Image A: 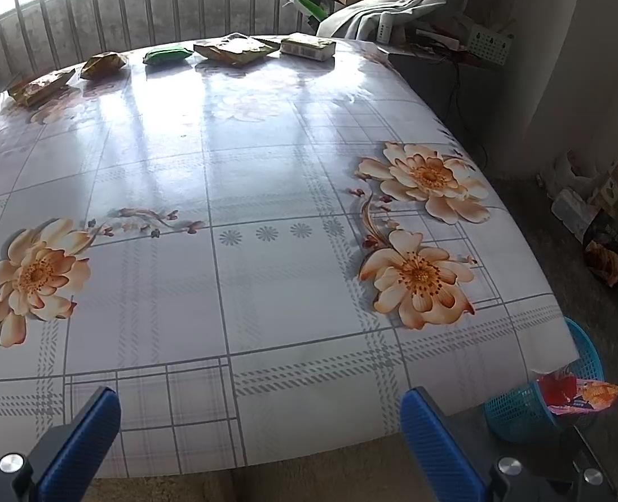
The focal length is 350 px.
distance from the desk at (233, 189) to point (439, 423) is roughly 9.1 inches
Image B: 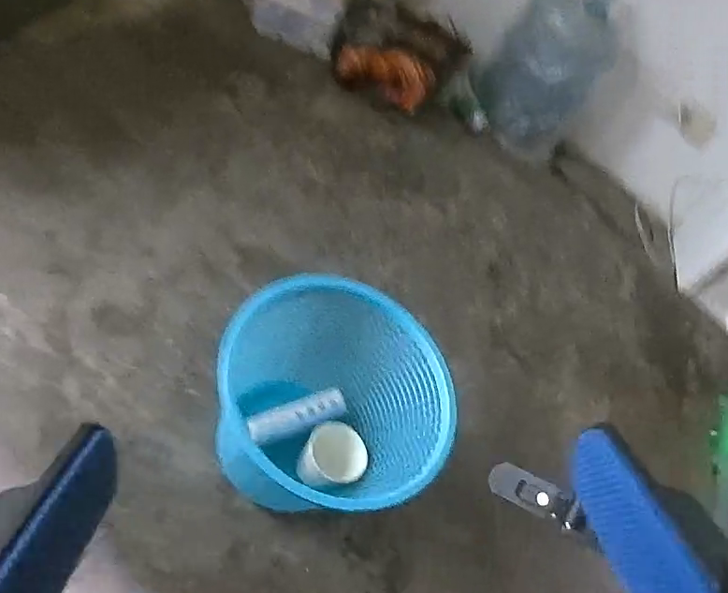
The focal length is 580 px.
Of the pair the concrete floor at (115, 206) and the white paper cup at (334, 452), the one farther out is the concrete floor.
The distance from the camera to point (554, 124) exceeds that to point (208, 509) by 27.1 inches.
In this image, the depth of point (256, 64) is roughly 45.5 inches.
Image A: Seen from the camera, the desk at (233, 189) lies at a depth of 10.6 inches.
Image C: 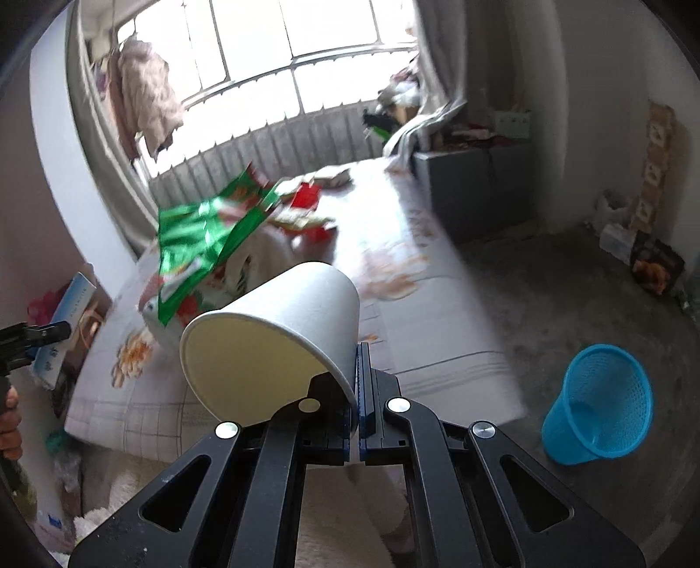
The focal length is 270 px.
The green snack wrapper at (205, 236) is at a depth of 10.6 inches.
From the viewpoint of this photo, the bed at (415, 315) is 9.2 inches away.
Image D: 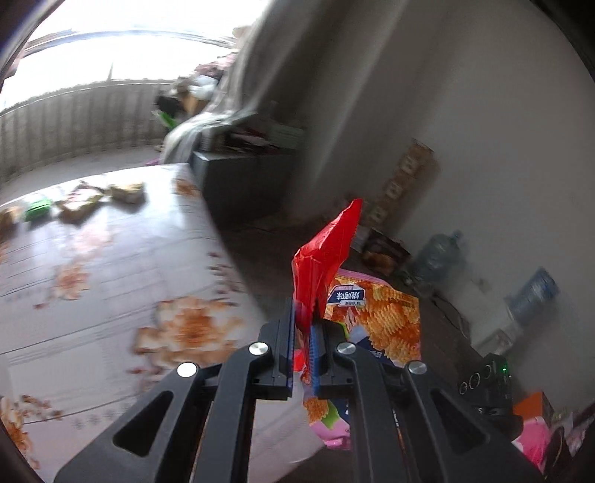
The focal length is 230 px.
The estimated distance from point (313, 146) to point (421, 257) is 39.7 inches.
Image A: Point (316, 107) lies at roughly 14.9 inches from the camera.
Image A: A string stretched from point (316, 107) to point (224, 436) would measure 13.7 inches.
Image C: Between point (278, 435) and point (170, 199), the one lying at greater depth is point (170, 199).
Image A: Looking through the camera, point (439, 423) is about 3.4 inches away.
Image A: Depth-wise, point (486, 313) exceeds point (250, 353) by 1.7 inches.
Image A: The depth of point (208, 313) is 7.8 inches.
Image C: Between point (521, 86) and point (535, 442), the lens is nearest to point (535, 442).
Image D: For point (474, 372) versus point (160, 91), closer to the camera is point (474, 372).
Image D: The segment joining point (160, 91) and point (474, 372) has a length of 125.8 inches.
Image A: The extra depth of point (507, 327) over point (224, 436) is 2.7 inches.
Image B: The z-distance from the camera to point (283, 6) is 46.4 inches.
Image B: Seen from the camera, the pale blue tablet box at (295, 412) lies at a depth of 26.1 inches.
